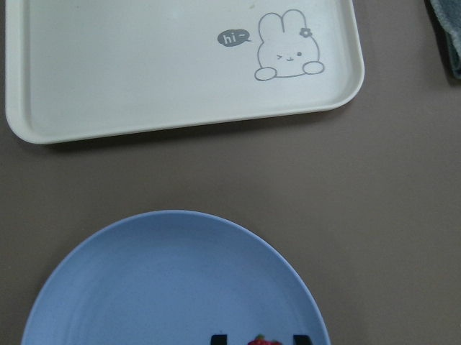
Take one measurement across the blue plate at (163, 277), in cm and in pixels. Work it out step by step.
Real size ≈ 18.1 cm
Opposite edges: (49, 277), (299, 277)
Size in pixels = 299 − 49 = 250 px
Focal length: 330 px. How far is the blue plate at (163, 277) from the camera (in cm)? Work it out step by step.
Depth = focal length × real size / size in pixels = 330 × 18.1 / 250 = 23.9 cm
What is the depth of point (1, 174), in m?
0.292
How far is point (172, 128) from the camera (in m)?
0.281
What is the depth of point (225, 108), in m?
0.286
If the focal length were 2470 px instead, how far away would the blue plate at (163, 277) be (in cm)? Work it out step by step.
Depth = focal length × real size / size in pixels = 2470 × 18.1 / 250 = 178.8 cm
